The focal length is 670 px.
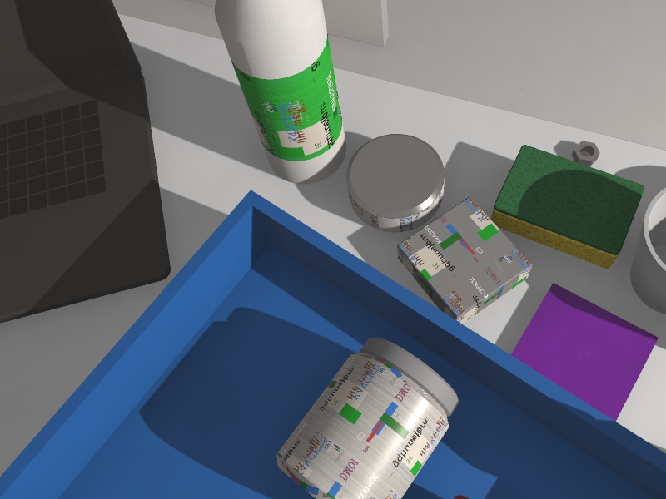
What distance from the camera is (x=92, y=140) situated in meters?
0.65

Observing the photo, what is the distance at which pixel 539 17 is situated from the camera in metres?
1.86

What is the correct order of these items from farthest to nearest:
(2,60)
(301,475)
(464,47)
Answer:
(464,47) → (2,60) → (301,475)

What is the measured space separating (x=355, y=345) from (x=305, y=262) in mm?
82

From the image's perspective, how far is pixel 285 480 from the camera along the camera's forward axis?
19.92 inches

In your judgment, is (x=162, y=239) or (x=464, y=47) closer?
(x=162, y=239)

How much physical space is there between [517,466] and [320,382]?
16.1 centimetres

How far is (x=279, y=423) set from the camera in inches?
20.65

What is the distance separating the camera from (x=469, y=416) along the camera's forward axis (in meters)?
0.51

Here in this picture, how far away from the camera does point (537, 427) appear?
0.50 meters

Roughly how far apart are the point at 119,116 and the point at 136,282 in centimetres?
18.4

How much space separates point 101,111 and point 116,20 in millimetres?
90

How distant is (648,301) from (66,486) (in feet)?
1.57

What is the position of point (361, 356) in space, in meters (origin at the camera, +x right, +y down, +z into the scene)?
(0.020, 0.075, 0.464)

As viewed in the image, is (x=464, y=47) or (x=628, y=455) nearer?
(x=628, y=455)

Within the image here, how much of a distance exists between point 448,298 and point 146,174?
30.8cm

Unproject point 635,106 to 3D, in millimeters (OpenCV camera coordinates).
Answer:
(774, -365, 1701)

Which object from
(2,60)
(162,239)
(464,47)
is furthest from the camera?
(464,47)

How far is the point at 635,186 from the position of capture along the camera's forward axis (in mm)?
542

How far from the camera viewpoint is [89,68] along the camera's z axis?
675 millimetres

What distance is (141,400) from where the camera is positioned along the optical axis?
1.790ft

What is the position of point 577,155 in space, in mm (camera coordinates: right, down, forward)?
(216, -83, 587)
